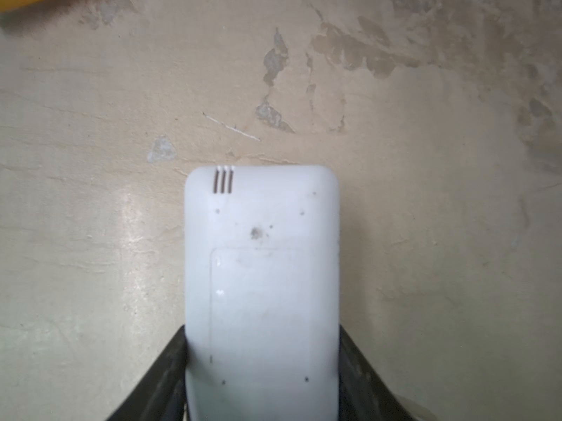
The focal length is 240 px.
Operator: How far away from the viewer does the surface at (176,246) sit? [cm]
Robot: 12.9 centimetres from the camera.
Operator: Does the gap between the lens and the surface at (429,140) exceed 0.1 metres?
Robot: yes
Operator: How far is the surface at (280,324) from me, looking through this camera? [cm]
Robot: Roughly 7.6 centimetres from the viewpoint.
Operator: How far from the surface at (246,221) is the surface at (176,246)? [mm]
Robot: Just about 73 millimetres.
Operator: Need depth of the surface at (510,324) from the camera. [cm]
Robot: 14.2 centimetres from the camera.
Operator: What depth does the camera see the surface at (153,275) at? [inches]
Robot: I'd say 4.9 inches.
